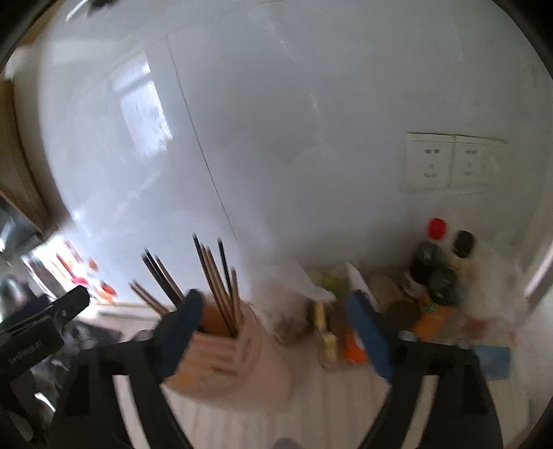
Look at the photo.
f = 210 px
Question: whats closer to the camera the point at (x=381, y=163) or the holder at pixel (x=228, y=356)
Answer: The holder at pixel (x=228, y=356).

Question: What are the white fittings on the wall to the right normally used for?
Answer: plugging in electrical appliances

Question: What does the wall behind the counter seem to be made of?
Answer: It seems to be made of glossy tiles or panels.

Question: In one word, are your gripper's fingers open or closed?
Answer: Open

